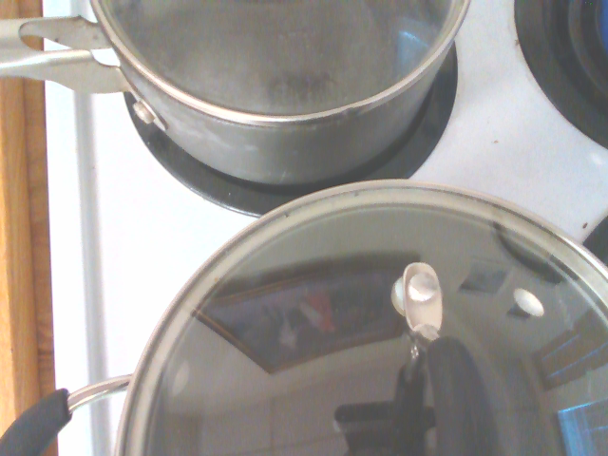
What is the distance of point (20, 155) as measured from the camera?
31.6 cm

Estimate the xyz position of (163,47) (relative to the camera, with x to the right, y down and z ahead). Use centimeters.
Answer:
(-6.0, -7.4, 24.4)

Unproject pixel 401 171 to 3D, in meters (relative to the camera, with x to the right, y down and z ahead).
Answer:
(0.055, -0.029, 0.329)

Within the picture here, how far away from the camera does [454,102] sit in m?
0.343

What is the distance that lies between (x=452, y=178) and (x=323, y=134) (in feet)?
0.389

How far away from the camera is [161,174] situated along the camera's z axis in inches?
12.72

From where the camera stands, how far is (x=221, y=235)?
0.316 metres

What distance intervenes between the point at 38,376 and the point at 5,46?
16.1 centimetres

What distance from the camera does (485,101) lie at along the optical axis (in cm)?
34.3

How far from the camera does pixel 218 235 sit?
1.038 ft

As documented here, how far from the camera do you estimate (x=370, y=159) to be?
0.303m

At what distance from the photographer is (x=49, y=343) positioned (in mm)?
300

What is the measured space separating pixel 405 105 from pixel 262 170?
2.93 inches

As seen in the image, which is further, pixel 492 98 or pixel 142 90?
pixel 492 98

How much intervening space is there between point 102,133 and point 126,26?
96mm

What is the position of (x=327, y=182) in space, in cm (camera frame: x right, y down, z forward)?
(1.2, -2.2, 30.9)

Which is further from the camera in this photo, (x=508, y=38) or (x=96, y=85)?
(x=508, y=38)

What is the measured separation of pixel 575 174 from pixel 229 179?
199mm

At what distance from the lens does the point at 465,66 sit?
349 millimetres

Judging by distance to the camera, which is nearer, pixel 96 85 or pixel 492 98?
pixel 96 85

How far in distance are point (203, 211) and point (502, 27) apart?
8.35 inches
